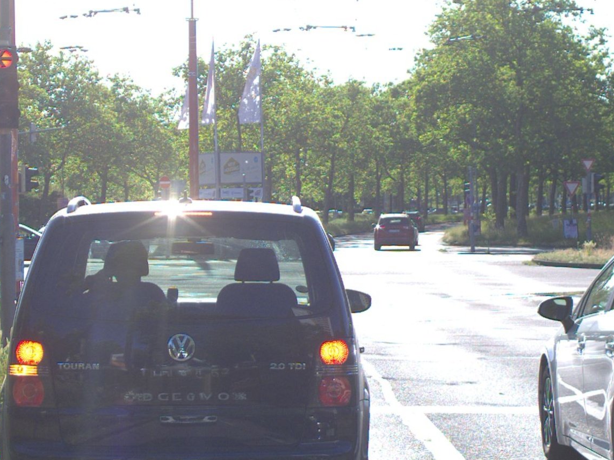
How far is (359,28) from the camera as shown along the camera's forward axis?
36.4 meters

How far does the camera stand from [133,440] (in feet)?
26.1

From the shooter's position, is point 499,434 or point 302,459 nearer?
point 302,459

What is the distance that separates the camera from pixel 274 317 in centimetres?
808

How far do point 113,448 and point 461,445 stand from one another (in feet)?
17.5

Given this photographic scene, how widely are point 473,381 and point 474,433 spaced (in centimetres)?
470

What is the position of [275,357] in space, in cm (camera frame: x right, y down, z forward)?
(-13, 55, 797)

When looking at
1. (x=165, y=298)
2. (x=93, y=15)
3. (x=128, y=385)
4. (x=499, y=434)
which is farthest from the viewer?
(x=93, y=15)

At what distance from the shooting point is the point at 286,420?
8.04 metres

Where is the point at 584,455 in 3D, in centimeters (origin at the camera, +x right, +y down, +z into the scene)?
(174, 141, 1163)

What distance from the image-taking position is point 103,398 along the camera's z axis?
798 centimetres

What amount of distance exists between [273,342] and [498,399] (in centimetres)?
853

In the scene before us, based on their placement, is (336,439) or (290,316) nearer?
(336,439)

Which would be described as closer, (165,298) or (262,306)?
(262,306)

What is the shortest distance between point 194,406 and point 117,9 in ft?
83.8

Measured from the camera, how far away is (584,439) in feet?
36.8

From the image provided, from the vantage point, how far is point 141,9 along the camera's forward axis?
32.7m

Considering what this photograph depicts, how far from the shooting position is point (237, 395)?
8.01m

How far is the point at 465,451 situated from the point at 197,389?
15.5 ft

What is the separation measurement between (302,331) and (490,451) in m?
4.74

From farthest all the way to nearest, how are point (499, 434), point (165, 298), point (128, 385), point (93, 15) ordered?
point (93, 15) → point (499, 434) → point (165, 298) → point (128, 385)

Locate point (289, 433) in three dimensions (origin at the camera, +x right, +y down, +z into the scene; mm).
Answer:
(-77, 879, 7969)

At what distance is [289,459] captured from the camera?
7948 millimetres
